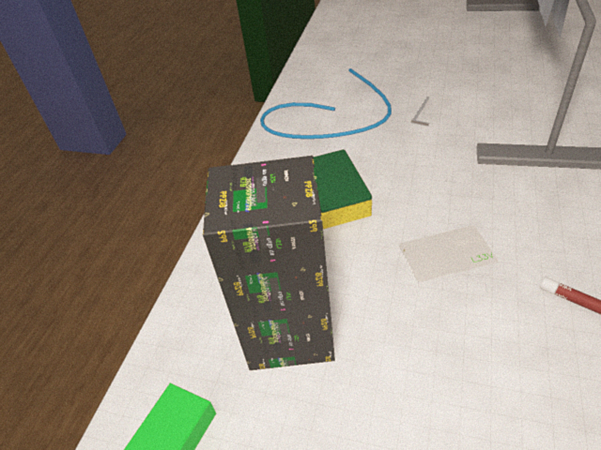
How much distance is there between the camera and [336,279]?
1.680ft

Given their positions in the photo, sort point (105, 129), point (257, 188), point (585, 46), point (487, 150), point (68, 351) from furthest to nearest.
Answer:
point (105, 129), point (68, 351), point (487, 150), point (585, 46), point (257, 188)

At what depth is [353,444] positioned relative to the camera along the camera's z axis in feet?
1.306

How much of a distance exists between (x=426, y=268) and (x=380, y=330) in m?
0.087

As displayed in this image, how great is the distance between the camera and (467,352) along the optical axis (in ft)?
1.455

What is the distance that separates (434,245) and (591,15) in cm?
26.6

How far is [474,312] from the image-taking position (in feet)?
1.543

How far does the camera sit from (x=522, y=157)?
59.7 centimetres

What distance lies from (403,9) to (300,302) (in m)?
0.734

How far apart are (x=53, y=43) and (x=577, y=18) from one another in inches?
60.91

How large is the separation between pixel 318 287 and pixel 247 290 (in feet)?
0.170

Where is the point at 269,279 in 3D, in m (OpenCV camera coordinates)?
(-0.022, 0.039, 0.360)

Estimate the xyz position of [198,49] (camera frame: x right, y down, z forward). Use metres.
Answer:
(-0.518, -0.895, 2.575)

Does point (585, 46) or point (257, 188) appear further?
point (585, 46)

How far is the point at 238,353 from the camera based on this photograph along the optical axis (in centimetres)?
46.4

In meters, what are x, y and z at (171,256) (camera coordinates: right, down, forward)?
(-0.408, 0.099, 1.599)

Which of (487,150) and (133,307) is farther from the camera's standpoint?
(133,307)

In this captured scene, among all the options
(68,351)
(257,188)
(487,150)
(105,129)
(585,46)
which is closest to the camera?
(257,188)

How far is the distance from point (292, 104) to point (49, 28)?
4.234 feet

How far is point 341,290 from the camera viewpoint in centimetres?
50.3

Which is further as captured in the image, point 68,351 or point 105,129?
point 105,129

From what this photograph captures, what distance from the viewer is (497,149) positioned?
0.611 meters

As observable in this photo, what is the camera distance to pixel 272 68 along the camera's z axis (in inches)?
81.16
